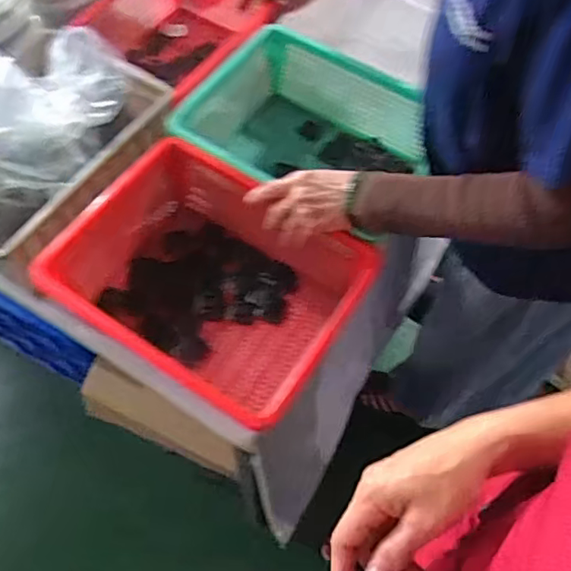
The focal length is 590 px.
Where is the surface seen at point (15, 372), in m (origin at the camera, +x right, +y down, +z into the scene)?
(-0.655, 0.211, 1.430)

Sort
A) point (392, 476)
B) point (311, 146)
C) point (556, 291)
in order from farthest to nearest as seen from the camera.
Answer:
point (311, 146) → point (556, 291) → point (392, 476)

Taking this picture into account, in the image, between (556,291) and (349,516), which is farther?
(556,291)

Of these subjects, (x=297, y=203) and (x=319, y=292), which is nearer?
(x=297, y=203)

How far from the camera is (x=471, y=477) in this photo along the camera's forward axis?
1.215 feet

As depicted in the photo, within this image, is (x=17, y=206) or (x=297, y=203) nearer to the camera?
(x=297, y=203)

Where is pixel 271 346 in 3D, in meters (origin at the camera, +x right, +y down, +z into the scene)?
(-0.016, 0.072, 0.692)

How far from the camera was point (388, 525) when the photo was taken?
0.384 meters

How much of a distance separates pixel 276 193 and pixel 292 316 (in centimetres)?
15.6

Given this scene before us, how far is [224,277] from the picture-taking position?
728 millimetres

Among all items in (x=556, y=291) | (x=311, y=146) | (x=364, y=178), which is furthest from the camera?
(x=311, y=146)

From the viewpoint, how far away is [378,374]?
1.407m

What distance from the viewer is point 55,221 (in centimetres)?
66.0

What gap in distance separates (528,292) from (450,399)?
1.507 ft

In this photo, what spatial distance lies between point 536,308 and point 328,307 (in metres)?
0.250

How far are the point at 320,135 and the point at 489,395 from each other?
1.734ft

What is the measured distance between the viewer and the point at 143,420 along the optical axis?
107.6 centimetres

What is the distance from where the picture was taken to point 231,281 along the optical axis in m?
0.725

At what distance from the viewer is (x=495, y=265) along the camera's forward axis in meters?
0.729

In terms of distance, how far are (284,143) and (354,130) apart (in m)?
0.108

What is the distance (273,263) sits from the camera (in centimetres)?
74.0

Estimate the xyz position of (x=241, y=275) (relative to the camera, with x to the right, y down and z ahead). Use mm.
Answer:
(-55, -13, 728)

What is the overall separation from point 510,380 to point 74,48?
2.609ft
